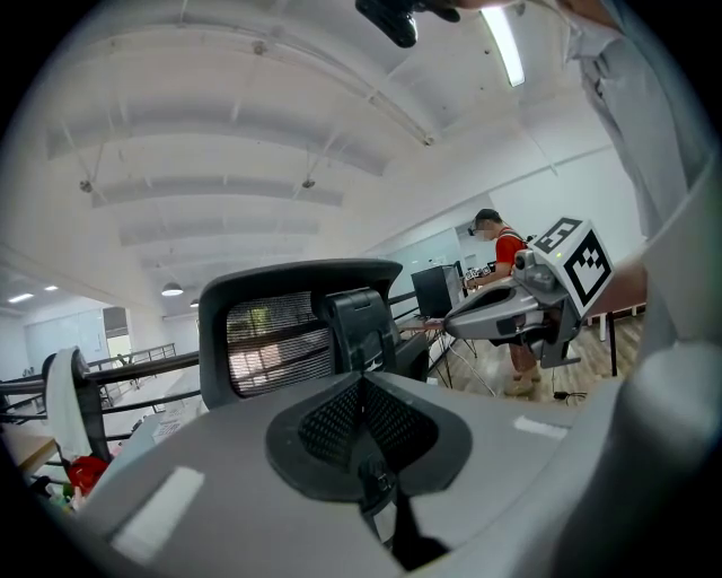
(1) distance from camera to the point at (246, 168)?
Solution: That's 2.3 metres.
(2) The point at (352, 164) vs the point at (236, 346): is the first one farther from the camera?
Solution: yes
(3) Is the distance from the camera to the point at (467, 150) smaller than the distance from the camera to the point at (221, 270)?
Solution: yes
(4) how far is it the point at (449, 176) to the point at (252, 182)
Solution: I'd say 3.6 metres.
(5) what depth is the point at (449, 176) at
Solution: I'd estimate 2.4 metres.
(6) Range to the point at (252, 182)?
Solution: The depth is 2.6 metres.
